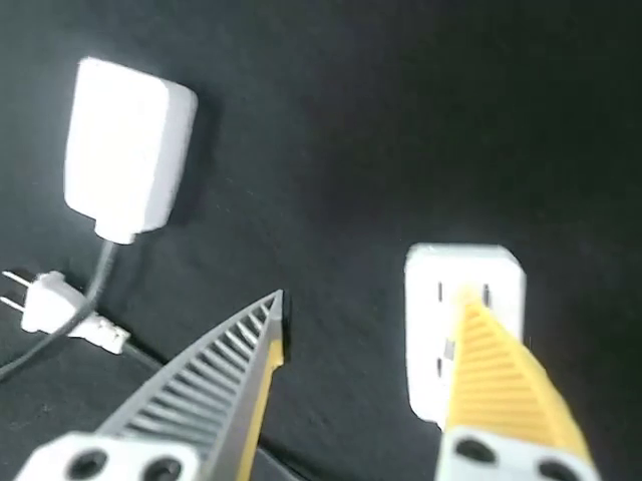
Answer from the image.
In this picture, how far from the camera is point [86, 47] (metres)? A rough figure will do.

0.16m from the camera.

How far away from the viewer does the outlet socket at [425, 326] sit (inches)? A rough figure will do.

Somewhere near 5in.

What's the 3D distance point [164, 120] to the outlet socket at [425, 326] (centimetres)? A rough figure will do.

I get 10cm.

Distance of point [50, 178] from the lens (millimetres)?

176mm, roughly.

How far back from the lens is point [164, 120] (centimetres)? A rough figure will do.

I'd estimate 14cm.

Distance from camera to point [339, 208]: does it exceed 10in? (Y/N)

N

